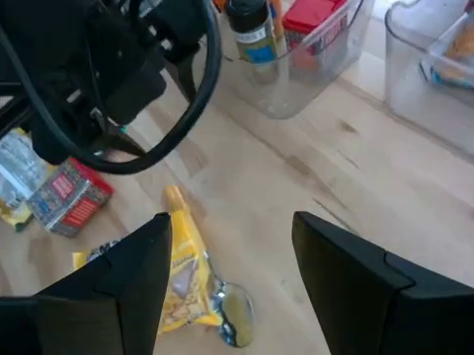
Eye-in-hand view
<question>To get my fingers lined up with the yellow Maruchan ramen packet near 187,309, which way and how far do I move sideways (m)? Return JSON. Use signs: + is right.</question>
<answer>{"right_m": -0.03}</answer>
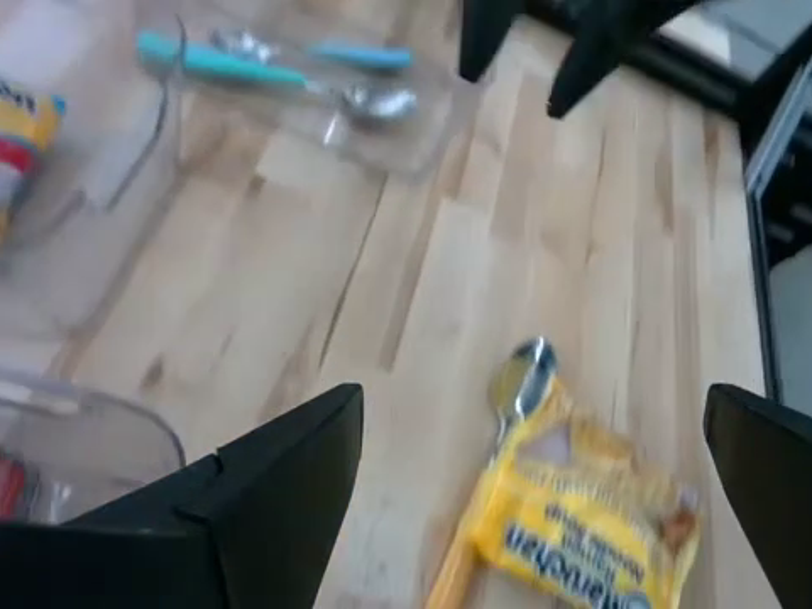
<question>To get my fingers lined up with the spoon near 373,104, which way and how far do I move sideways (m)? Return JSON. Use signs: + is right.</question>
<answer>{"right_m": -0.11}</answer>
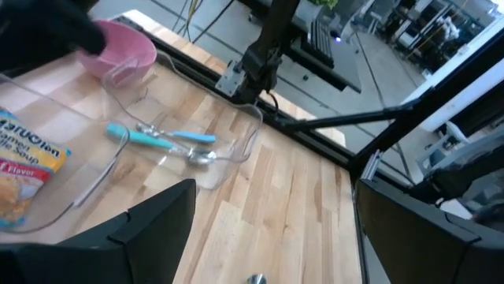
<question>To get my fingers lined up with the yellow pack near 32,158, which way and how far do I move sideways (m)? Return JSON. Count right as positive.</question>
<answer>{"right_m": -0.28}</answer>
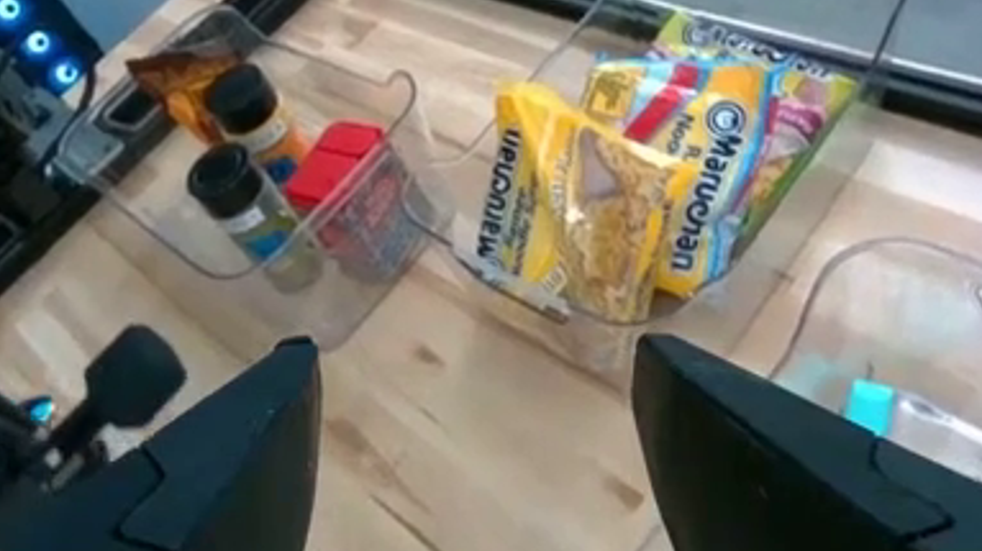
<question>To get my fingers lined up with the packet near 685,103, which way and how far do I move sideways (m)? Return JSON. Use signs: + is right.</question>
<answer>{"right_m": 0.13}</answer>
